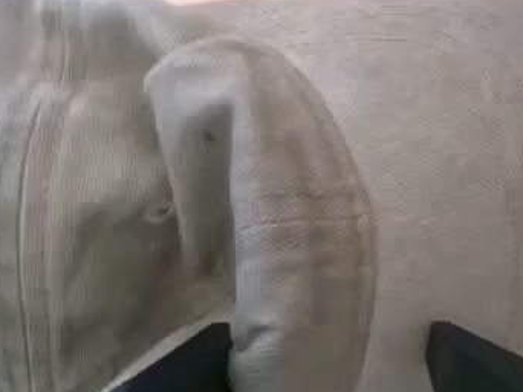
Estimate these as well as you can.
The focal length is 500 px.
how much do i slide the jaws over and up or down so they're lined up on the beige hat seen at (x=300, y=196)
[inches] Just 0.3 in to the left and 1.4 in up.
how much do i slide the jaws over and up or down so they're lined up on the crown seen at (x=285, y=273)
[inches] Just 0.4 in to the left and 0.8 in up.
